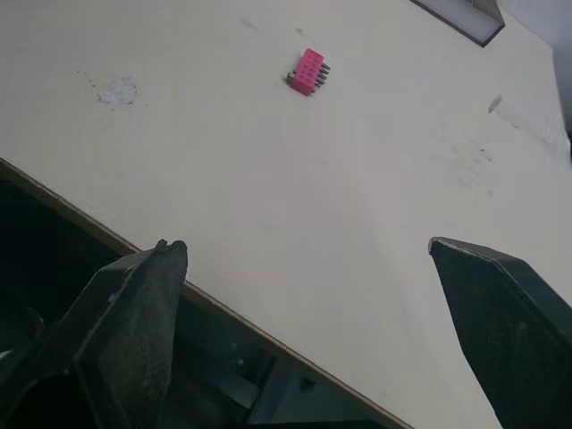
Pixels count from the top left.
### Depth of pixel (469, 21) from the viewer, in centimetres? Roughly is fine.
46cm.

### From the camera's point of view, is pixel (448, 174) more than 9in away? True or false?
True.

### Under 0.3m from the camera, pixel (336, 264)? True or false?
True.

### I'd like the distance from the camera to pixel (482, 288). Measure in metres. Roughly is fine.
0.08m.

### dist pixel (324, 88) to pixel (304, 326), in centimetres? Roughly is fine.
18cm.

